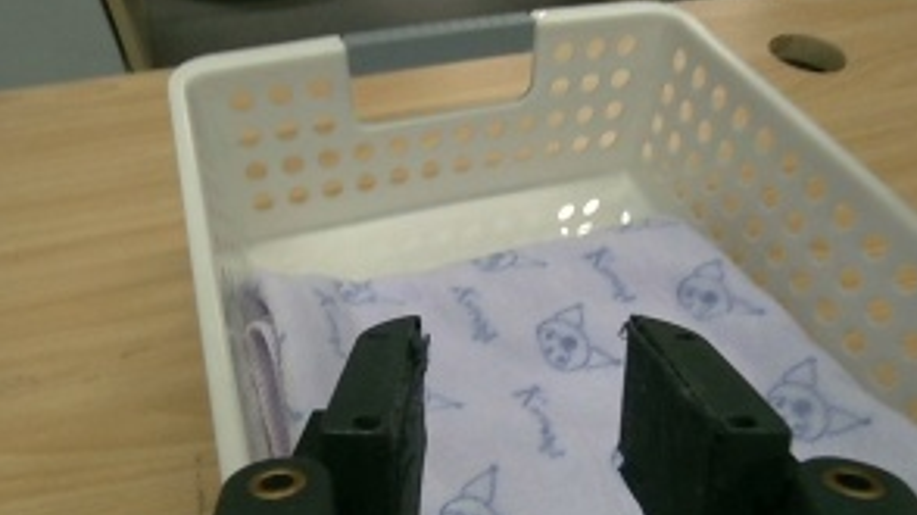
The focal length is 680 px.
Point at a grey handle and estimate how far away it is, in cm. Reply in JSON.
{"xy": [444, 42], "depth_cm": 26.7}
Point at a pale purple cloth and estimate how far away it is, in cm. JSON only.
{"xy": [575, 429], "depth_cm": 21.4}
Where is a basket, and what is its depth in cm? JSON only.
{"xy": [759, 195], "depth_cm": 25.8}
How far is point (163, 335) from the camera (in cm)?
26.8
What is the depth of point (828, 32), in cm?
45.6
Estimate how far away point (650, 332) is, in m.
0.096
